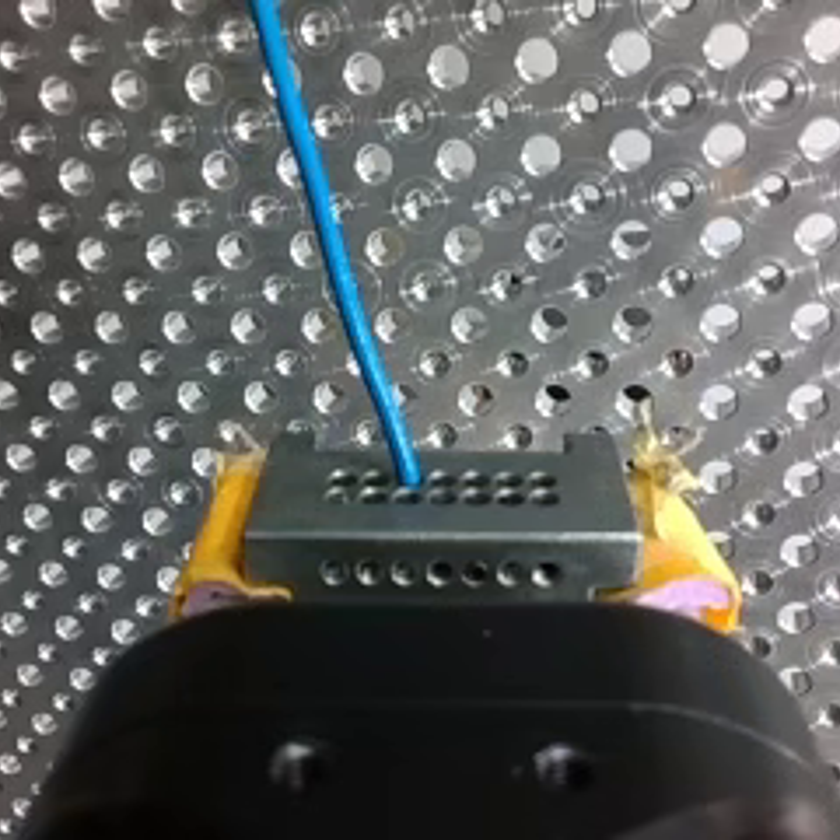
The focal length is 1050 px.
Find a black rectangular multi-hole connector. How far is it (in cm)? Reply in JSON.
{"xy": [509, 530], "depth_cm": 11.1}
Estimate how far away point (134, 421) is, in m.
0.300
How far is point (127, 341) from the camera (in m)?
0.290
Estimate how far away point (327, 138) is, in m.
0.252
